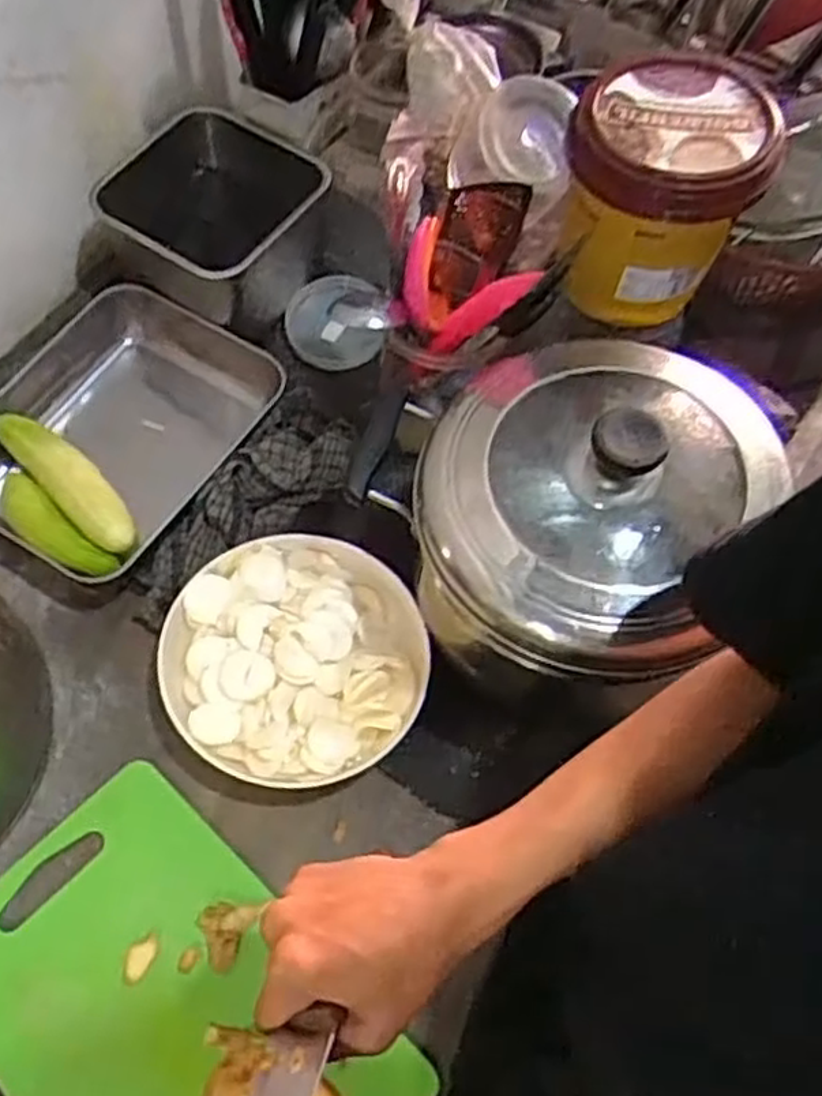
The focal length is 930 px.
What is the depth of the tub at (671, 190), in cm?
61.3
